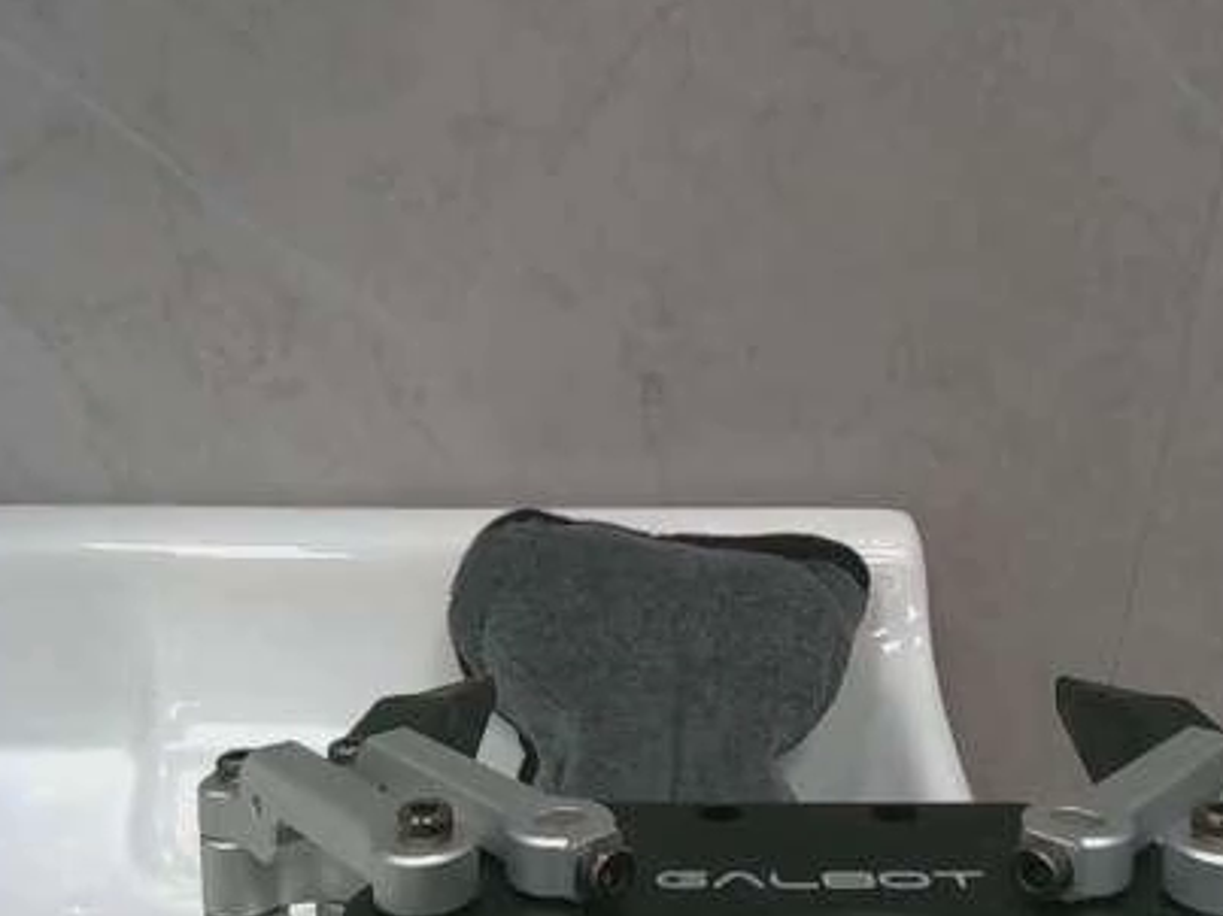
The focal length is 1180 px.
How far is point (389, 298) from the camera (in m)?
0.314
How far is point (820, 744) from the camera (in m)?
0.295
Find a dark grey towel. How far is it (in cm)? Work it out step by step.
Pixel: (663, 662)
Edges: (456, 644), (839, 680)
Size in the image = √((839 − 456)² + (680 − 644)²) = 385 px
Physical size ≈ 9.5 cm
Depth = focal length × physical size ÷ size in the image = 1180 × 9.5 ÷ 385 = 29.1 cm
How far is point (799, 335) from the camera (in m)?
0.327
